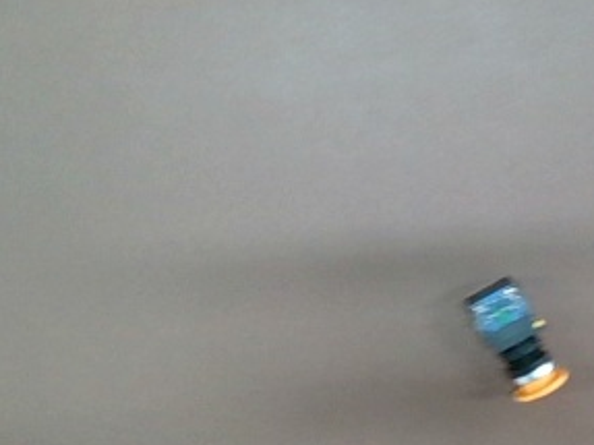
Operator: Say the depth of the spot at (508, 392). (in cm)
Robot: The depth is 54.1 centimeters.
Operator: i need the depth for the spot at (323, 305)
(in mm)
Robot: That's 553 millimeters.
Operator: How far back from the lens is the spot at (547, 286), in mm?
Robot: About 529 millimeters from the camera.
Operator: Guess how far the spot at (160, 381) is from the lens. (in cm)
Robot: It's about 57.6 centimeters away.
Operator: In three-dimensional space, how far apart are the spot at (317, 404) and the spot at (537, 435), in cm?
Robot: Roughly 15.8 centimeters in a straight line.
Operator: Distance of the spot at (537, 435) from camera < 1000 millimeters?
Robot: yep
